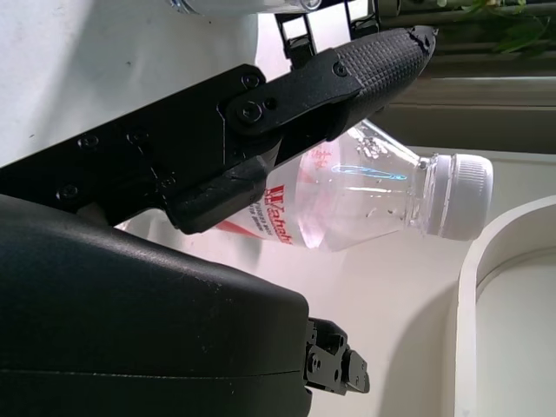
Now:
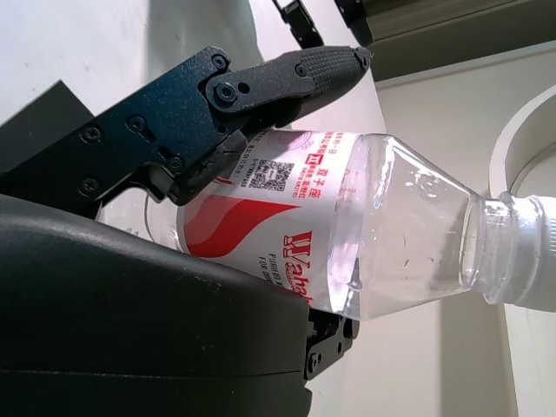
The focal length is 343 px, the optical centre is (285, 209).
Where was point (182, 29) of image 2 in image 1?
[157, 29]
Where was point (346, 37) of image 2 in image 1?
hidden
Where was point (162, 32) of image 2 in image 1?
[123, 25]
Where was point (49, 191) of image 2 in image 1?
on the gripper
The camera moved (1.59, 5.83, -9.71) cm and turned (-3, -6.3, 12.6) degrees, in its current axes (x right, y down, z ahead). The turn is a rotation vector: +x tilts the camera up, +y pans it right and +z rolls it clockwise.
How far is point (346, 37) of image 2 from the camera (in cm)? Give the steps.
Match in image 1: hidden, so can't triangulate
Depth by eye ≈ 70.3 cm
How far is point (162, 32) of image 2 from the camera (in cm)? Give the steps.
Match in image 1: (123, 25)
Lens distortion: small
With the camera's turn undone = (123, 25) rotated by (3, 6.3, -12.6) degrees = (127, 47)
Disparity in x = 127 - 162 = -35 px
Pixels from centre = 127 - 285 = -158 px
Depth = (focal length · move right - pixels from centre · move ahead) / disparity = (343 · 1.59 - (-158) · (-9.71)) / (-35) = (545.37 - 1534.18) / (-35) = -988.81 / (-35) = 28.3 cm
